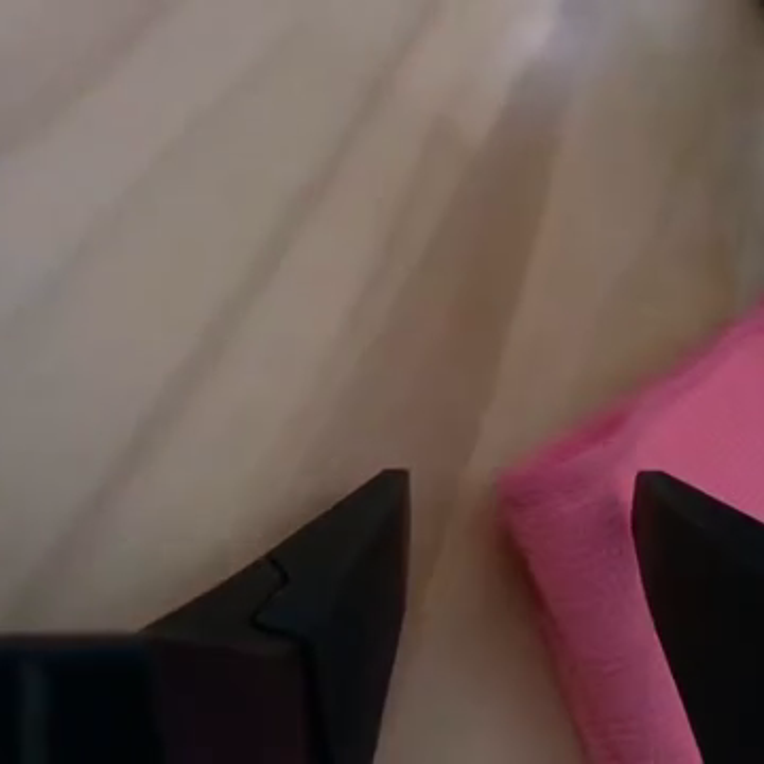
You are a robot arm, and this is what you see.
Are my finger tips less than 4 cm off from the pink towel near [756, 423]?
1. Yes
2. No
2
